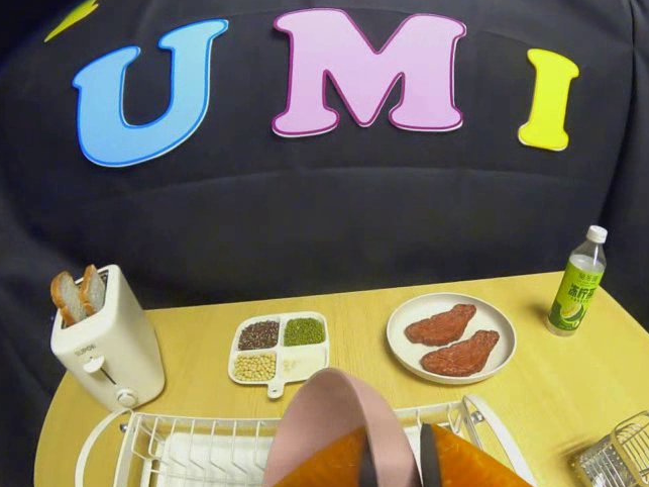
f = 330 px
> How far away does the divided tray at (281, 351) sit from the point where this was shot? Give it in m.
Approximately 0.462 m.
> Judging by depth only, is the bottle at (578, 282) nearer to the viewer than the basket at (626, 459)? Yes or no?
No.
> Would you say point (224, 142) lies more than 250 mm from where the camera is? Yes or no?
Yes.
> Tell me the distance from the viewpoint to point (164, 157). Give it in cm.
Approximately 51.4 cm.
